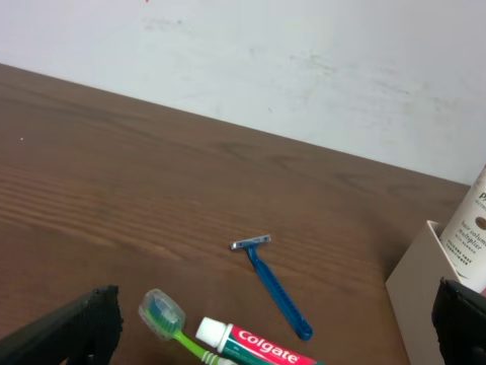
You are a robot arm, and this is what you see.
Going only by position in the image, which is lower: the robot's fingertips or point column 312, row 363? Point column 312, row 363
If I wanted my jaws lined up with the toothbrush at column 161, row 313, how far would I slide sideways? Left by 8.0 cm
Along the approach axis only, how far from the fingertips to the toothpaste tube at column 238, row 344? Roughly 9.2 cm
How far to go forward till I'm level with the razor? Roughly 21.3 cm
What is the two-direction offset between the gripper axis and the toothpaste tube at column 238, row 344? Left by 2.3 cm, then down by 13.8 cm
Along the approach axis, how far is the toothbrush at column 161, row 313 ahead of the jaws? Roughly 10.5 cm
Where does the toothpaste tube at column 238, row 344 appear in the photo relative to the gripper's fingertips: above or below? Below
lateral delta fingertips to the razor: Left by 2.2 cm
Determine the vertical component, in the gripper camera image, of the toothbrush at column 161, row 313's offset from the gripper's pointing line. Down by 12.2 cm
